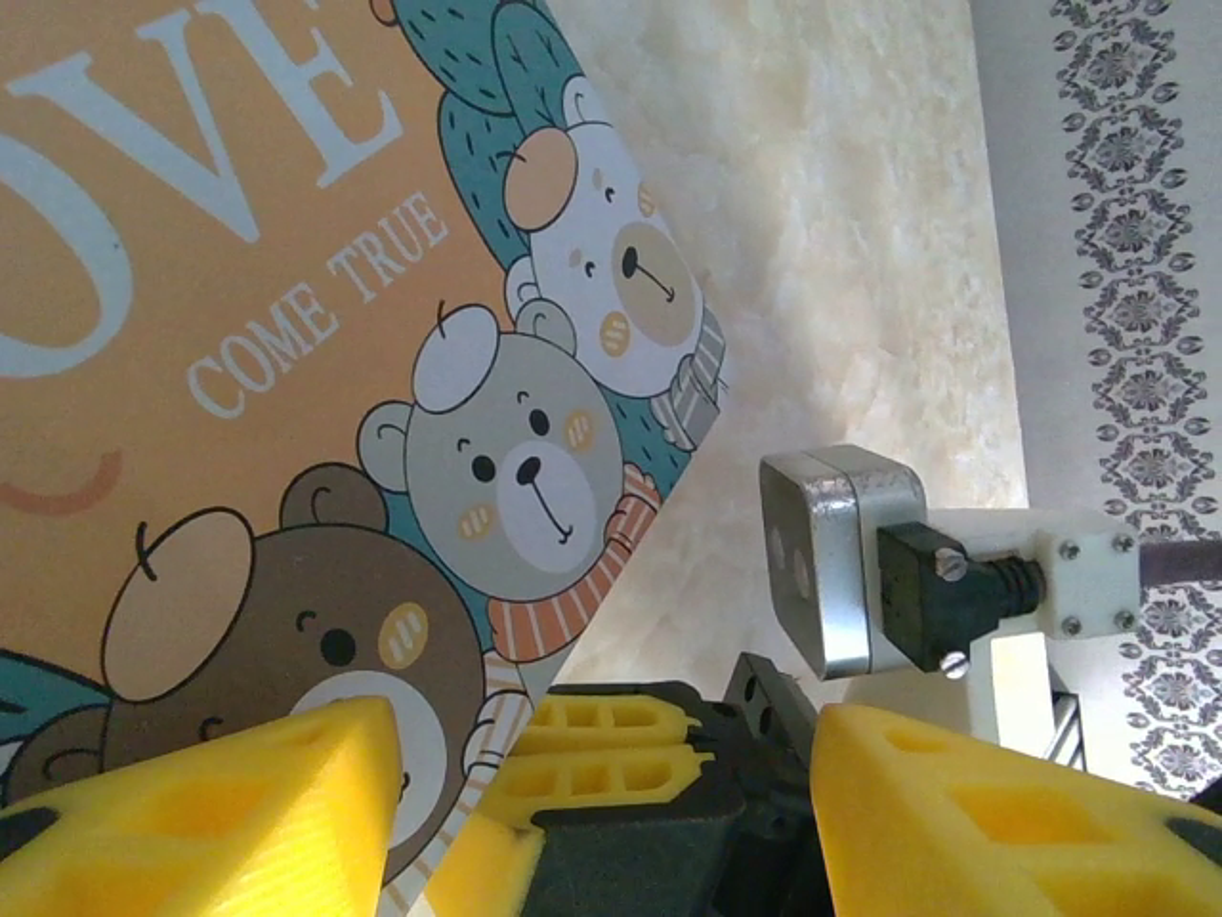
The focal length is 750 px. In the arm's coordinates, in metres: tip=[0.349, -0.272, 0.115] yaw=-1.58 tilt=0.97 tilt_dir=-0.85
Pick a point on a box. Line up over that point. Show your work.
Box: pixel (285, 344)
Where the gripper would land: (464, 708)
Gap right in the picture ≈ -0.029 m
Gap up in the picture ≈ 0.051 m
Picture right, in the arm's axes = (cos(yaw), sin(yaw)) = (cos(-1.58), sin(-1.58)) = (-0.009, -1.000)
Picture up, in the arm's axes = (-sin(yaw), cos(yaw)) = (1.000, -0.009)
Move = gap right * picture right + gap up * picture up = -0.029 * (-0.009, -1.000) + 0.051 * (1.000, -0.009) = (0.051, 0.029) m
Goal = tip + move = (0.349, -0.272) + (0.051, 0.029) = (0.400, -0.243) m
Length of the move = sqrt(0.051^2 + 0.029^2) = 0.059 m
Lined up before the move (within 0.02 m)? 0.059 >= 0.02, so no
